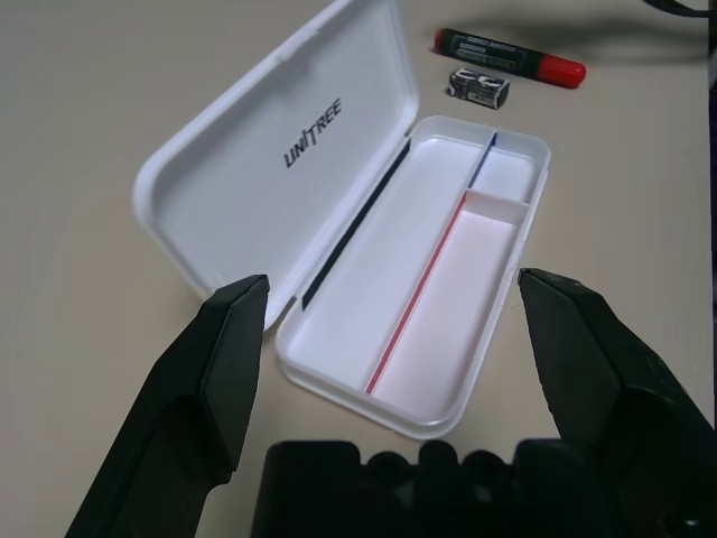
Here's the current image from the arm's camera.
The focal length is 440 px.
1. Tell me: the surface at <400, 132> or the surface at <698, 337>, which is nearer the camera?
surface at <698, 337>
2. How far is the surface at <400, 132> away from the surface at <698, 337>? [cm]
19.2
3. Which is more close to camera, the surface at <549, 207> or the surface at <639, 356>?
surface at <639, 356>
